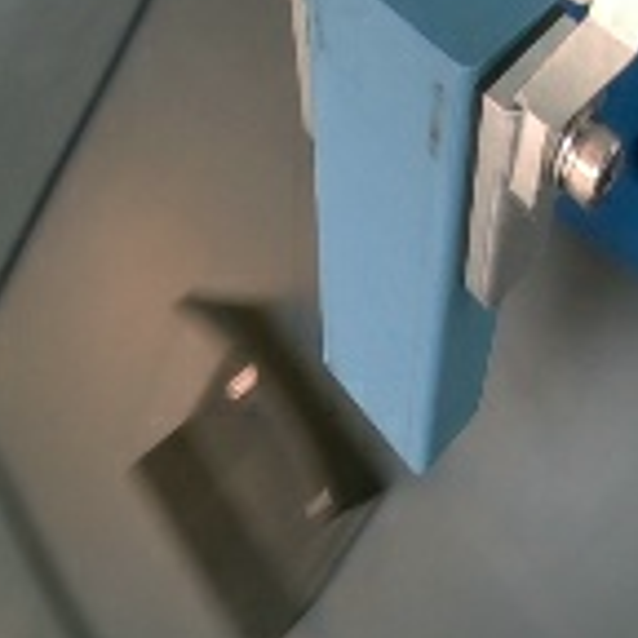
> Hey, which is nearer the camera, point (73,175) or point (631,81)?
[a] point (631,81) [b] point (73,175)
a
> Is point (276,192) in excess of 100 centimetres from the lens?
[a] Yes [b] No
b
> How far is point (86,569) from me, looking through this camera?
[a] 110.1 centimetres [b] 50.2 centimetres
b
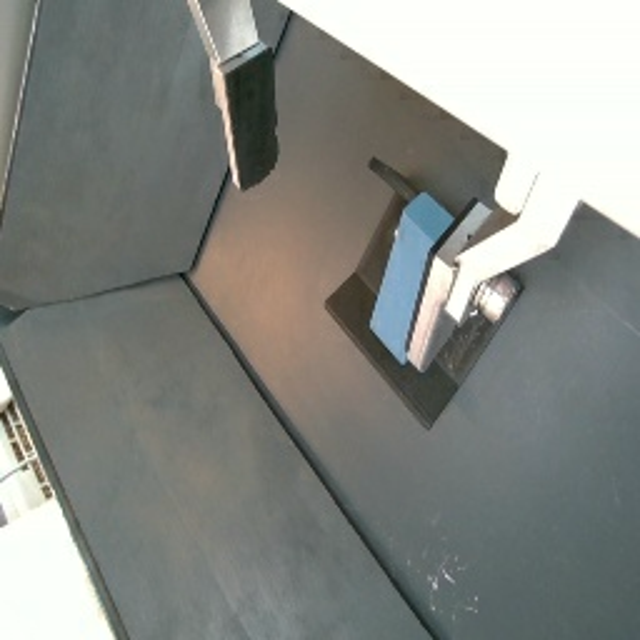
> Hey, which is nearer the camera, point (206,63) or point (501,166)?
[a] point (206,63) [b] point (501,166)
b
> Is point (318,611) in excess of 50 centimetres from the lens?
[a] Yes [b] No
b
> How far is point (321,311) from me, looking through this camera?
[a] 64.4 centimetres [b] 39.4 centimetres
b
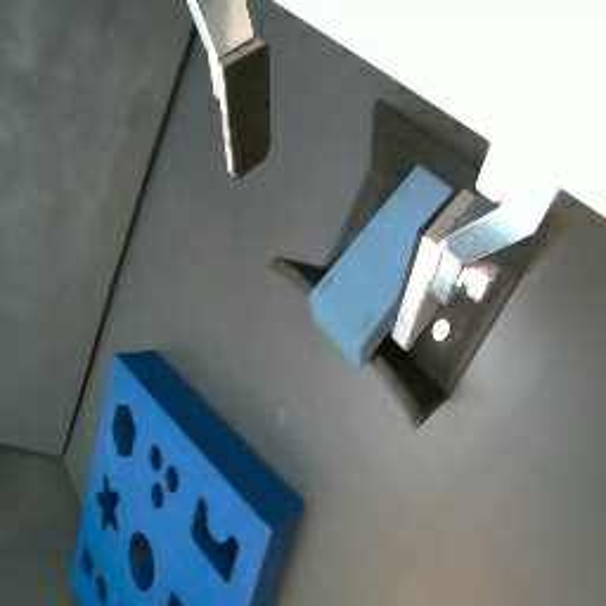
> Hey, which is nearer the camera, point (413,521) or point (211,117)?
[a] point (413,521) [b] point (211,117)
a
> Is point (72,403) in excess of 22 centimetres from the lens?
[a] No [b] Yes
b
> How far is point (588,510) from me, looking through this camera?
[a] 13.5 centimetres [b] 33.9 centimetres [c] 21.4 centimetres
c
